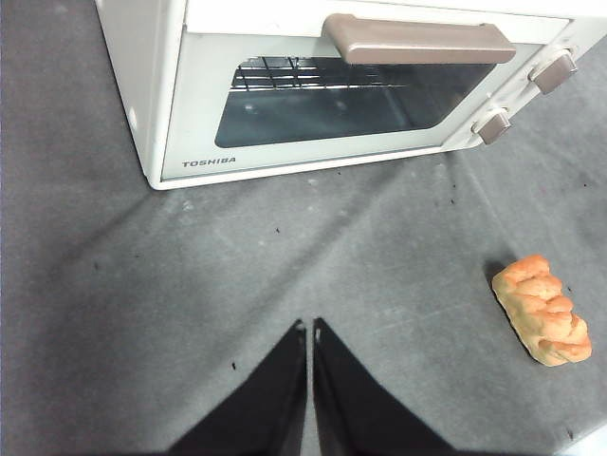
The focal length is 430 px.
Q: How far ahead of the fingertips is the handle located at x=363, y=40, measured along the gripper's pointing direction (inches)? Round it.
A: 5 in ahead.
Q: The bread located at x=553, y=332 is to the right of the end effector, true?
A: yep
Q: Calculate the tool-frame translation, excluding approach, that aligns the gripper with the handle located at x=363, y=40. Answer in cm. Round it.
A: Move the gripper 3 cm right and 8 cm up.
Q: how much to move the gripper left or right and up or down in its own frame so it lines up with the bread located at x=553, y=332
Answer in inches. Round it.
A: In the gripper's own frame, pointing the fingers straight at the bread located at x=553, y=332 calls for a shift of 9 in right and 6 in down.
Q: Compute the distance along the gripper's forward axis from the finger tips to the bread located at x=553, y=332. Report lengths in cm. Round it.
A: 21 cm along the approach axis.
